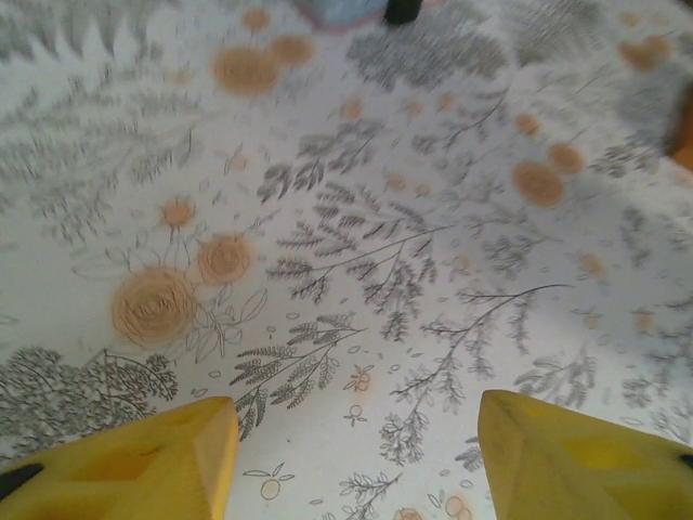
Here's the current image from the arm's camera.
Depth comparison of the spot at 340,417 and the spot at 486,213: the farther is the spot at 486,213.
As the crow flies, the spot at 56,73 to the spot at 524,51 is 36 cm.
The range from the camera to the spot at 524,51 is 36 cm.
